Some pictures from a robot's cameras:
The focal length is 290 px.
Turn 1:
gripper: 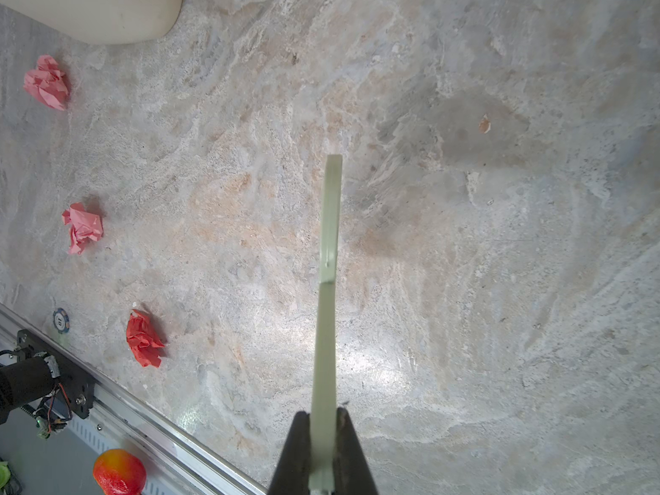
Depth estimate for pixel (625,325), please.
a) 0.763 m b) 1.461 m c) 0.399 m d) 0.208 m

d

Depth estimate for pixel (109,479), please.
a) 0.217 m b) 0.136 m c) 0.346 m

c

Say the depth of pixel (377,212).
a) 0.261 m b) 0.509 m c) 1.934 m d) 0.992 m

a

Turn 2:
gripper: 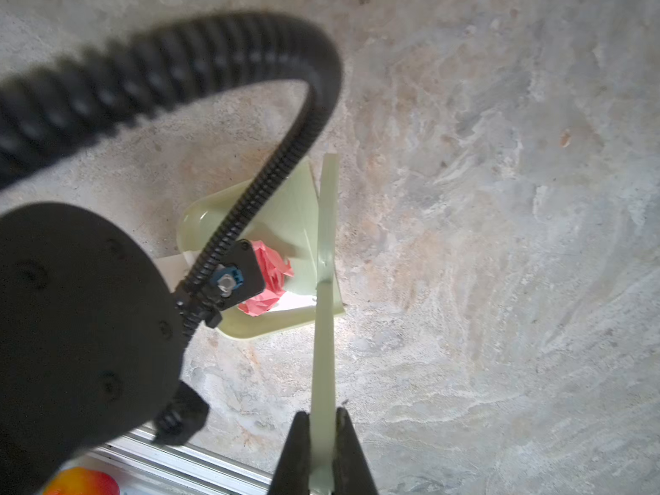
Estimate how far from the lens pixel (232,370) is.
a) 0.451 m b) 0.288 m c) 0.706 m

b

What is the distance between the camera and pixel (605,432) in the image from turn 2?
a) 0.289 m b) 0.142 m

a

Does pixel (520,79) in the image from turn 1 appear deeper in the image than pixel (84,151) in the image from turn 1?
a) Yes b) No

b

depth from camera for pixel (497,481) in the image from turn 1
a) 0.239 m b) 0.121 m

a

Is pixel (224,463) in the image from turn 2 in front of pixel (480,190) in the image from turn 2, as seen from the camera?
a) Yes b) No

b

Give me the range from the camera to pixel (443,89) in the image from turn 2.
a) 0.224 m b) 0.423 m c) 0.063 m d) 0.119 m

a

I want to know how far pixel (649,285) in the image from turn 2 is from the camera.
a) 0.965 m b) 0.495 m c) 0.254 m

c

